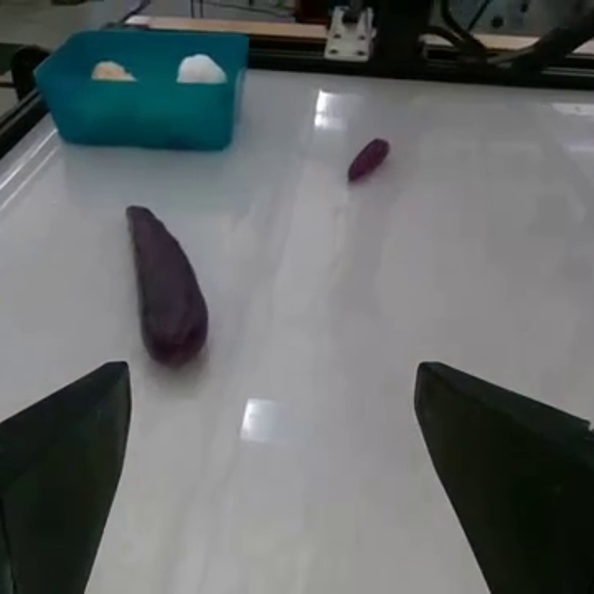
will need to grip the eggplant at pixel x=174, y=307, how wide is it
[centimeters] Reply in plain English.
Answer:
The breadth of the eggplant at pixel x=174, y=307 is about 4 cm.
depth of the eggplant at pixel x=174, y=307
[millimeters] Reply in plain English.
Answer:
The eggplant at pixel x=174, y=307 appears at a camera distance of 312 mm.
